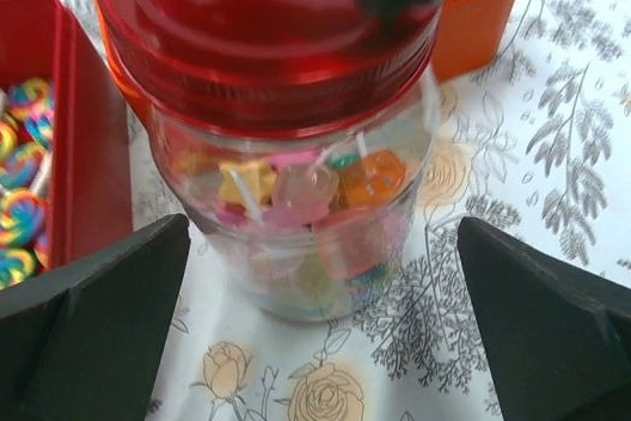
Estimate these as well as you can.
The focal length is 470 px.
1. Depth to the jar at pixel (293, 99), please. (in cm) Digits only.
7.2
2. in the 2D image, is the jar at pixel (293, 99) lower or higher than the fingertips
higher
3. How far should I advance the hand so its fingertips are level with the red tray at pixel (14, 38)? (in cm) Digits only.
10.2
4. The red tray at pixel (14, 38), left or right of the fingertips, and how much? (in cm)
left by 14.5
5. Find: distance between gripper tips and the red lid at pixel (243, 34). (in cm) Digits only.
8.8
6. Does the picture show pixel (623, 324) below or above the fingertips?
below
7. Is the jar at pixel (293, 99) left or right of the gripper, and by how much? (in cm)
left by 0.4
